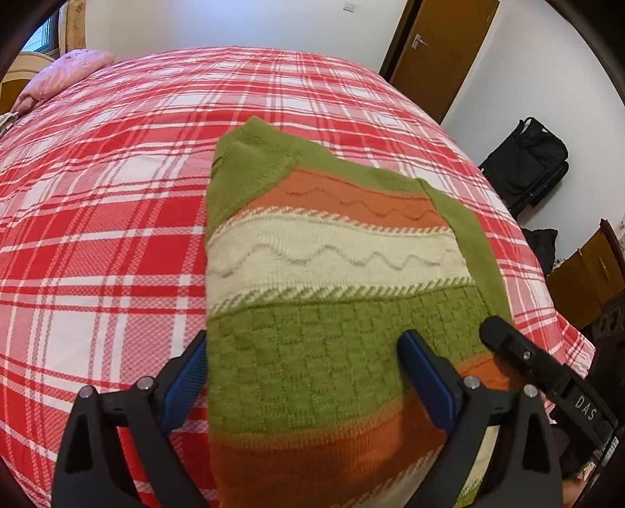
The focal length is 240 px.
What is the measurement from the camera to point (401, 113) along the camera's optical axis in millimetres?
405

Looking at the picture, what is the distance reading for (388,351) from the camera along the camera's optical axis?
0.099 meters

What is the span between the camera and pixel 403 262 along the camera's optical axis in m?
0.125

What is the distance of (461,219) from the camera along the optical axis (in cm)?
15.8

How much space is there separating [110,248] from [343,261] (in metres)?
0.161

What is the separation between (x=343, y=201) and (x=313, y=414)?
11.1 centimetres

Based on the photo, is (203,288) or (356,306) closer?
(356,306)

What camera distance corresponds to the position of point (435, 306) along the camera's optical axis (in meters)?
0.117

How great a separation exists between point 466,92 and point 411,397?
2861mm

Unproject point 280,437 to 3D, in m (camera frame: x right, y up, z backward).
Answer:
(-0.009, -0.062, -0.072)

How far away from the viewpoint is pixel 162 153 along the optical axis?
194mm

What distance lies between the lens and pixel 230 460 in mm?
67

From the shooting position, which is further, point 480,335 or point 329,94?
point 329,94

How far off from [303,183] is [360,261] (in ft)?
0.181

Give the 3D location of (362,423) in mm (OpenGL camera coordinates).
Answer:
(22, -62, -79)

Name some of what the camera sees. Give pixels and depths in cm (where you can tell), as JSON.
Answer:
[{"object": "red plaid bed", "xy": [117, 176], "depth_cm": 16.7}, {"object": "pink pillow", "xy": [62, 74]}, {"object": "small knit sweater", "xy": [328, 273], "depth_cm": 10.7}, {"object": "black bag", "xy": [524, 163]}, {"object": "wooden cabinet", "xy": [593, 273]}, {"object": "brown door", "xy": [434, 47]}]

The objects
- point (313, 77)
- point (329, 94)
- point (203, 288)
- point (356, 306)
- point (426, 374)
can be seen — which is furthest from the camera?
point (313, 77)

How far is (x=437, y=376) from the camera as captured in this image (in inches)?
2.90
